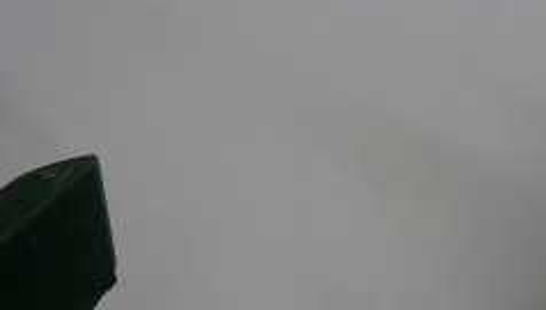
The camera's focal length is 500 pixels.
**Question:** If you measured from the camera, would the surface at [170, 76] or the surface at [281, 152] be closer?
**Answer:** The surface at [281, 152]

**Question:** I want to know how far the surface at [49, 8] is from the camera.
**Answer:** 42 centimetres

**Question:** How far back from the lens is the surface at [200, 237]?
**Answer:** 27 centimetres

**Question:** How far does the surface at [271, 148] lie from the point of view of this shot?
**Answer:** 29 centimetres

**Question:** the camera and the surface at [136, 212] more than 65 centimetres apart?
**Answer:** No

